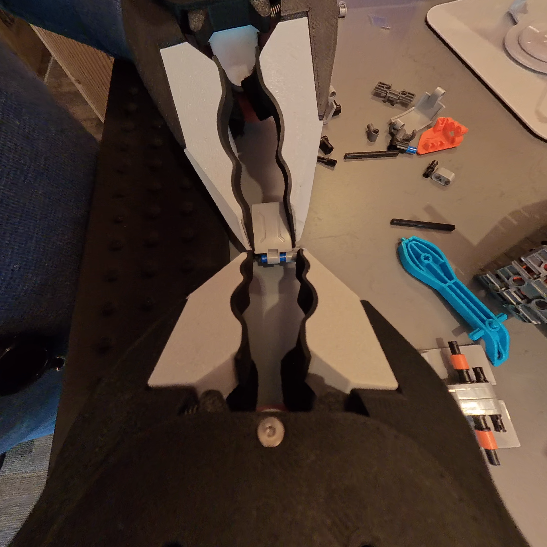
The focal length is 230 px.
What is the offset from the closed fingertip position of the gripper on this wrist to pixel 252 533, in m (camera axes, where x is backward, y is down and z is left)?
(0.115, 0.057, 0.004)

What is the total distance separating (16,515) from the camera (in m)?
0.98

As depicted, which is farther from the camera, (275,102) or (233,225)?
(233,225)

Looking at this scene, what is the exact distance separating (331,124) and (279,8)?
0.13 meters

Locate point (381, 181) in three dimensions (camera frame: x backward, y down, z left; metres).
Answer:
(-0.196, -0.079, -0.092)

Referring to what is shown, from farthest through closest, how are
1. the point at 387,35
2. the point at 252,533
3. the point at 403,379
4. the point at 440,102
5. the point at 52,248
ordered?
the point at 387,35
the point at 440,102
the point at 52,248
the point at 403,379
the point at 252,533

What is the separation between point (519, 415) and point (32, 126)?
1.101 ft

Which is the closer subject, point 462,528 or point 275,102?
point 462,528

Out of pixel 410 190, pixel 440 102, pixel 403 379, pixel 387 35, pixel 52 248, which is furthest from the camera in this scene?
pixel 387 35

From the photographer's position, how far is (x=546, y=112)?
21.4 centimetres

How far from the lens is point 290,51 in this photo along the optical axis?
105 millimetres

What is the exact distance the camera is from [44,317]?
0.449 feet

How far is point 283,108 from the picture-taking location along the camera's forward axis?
0.369 ft

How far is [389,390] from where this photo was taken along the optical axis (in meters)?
0.06

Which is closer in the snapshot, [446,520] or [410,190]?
[446,520]

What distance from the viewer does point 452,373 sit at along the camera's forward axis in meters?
0.14

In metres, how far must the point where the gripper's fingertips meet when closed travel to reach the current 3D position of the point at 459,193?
0.17

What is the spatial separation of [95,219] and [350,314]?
0.590 ft

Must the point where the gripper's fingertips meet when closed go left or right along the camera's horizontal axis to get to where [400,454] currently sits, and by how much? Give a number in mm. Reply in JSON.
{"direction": "right", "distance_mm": 25}

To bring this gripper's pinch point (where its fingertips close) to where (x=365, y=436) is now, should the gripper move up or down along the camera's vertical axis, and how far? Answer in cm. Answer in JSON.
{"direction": "down", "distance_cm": 4.9}

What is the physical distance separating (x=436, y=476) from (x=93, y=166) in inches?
9.77

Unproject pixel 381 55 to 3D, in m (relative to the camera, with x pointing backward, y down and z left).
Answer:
(-0.249, -0.236, -0.117)

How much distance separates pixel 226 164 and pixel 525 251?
220 millimetres

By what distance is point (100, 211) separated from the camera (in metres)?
0.16

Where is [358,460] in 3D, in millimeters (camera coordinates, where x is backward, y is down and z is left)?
(-45, 37, -17)

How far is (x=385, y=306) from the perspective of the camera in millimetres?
161

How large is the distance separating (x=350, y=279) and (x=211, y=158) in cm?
11.9
